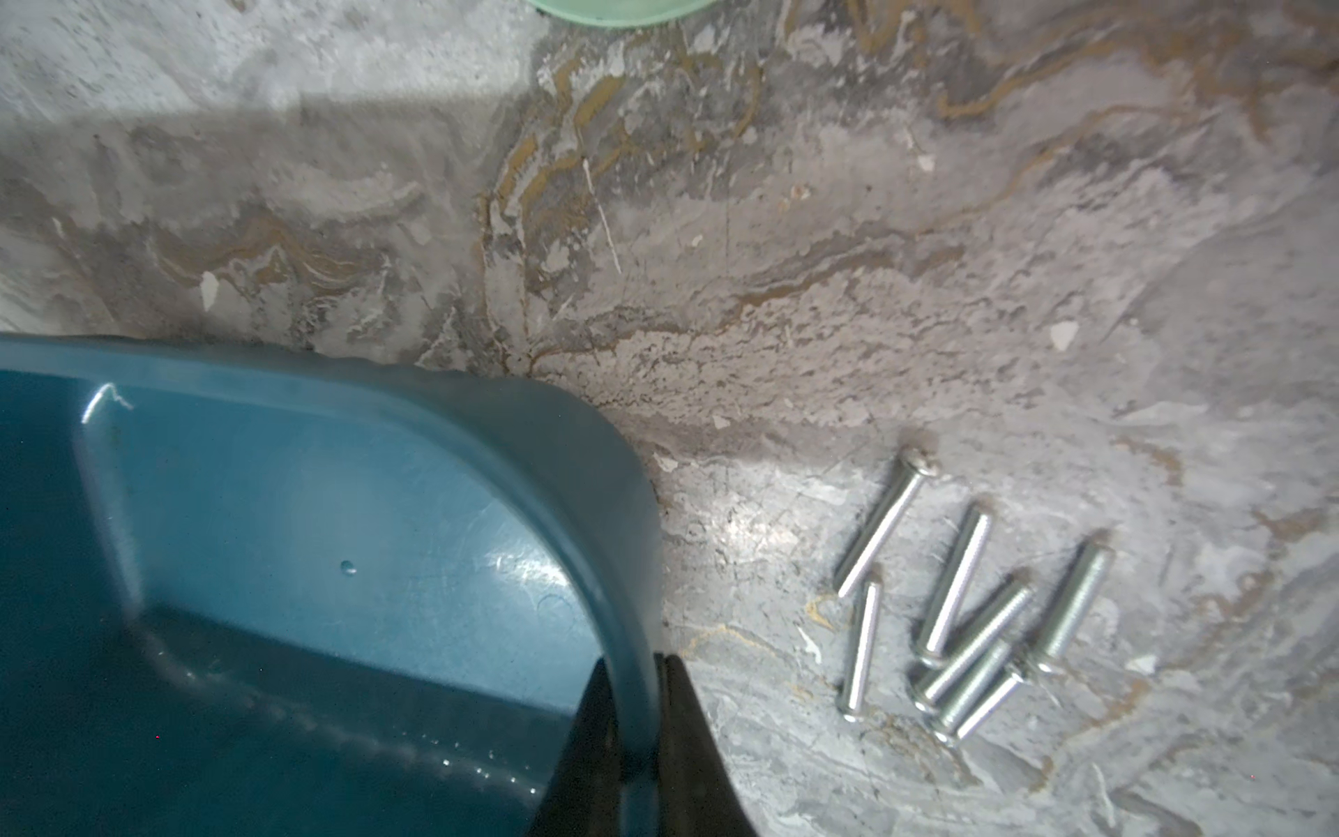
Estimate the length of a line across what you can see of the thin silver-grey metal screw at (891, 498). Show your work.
Physical size ≈ 4.2 cm
Edge pixels: (834, 581), (924, 453)
Size in the image = √((924 - 834)² + (581 - 453)²) = 156 px
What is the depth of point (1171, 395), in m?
0.101
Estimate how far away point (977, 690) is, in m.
0.128
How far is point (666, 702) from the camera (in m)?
0.077
